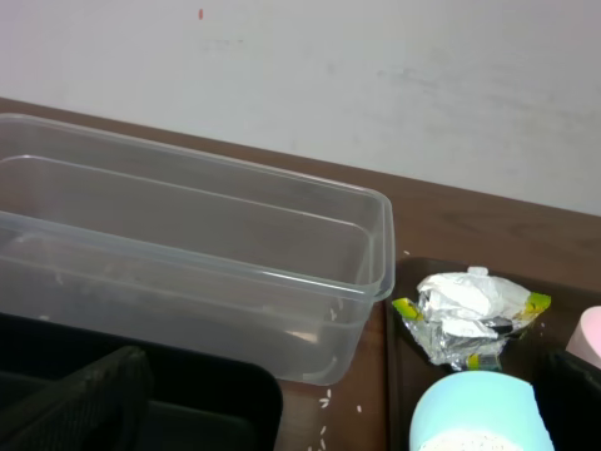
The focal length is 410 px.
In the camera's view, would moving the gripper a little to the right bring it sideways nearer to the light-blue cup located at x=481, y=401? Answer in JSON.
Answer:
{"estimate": "yes"}
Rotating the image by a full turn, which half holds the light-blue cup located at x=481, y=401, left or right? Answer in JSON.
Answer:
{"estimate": "right"}
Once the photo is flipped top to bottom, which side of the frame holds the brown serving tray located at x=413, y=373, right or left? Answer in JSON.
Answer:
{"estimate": "right"}
